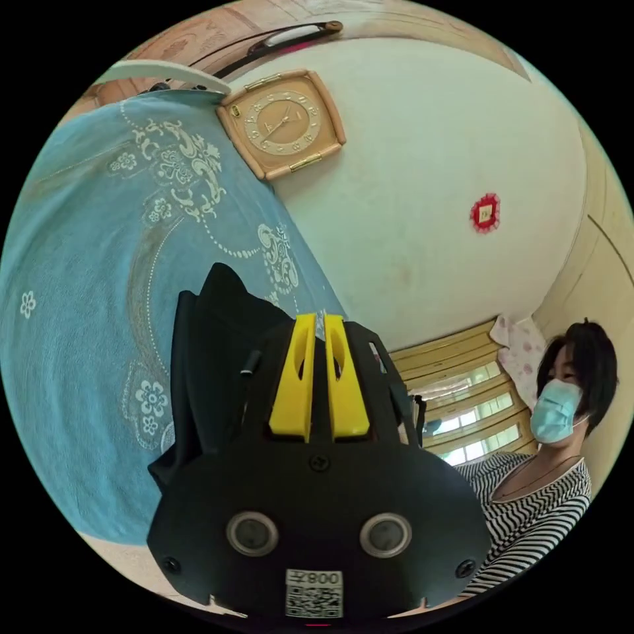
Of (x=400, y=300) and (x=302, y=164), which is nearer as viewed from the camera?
(x=302, y=164)

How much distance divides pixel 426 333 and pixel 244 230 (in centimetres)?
196.4

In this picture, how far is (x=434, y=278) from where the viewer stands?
45.31 inches

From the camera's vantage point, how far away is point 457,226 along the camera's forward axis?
0.810 metres

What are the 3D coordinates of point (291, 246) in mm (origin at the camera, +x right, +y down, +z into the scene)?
(-109, -304, 691)

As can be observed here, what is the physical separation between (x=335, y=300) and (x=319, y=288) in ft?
0.861

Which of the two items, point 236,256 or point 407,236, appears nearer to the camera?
point 236,256

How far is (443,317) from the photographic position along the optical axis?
5.126 ft

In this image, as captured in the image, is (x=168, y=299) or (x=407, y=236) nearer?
(x=168, y=299)

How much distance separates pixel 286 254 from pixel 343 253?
0.458 m

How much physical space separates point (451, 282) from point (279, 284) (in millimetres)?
1319

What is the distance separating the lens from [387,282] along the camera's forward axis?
1.182m

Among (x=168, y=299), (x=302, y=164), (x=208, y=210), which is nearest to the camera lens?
(x=168, y=299)

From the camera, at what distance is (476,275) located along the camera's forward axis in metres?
1.103

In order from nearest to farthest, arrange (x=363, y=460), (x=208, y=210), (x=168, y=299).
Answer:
1. (x=363, y=460)
2. (x=168, y=299)
3. (x=208, y=210)

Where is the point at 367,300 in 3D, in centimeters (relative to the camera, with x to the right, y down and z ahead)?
(35.5, -16.6, 132.0)

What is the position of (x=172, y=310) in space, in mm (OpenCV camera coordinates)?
(-192, -17, 197)

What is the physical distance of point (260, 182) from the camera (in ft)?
1.786

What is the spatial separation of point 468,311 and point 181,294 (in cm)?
211.5

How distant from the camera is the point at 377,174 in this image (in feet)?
2.061

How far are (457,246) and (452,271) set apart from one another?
21.6cm

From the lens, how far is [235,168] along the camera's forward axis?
0.403m

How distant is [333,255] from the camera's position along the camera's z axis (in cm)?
98.8
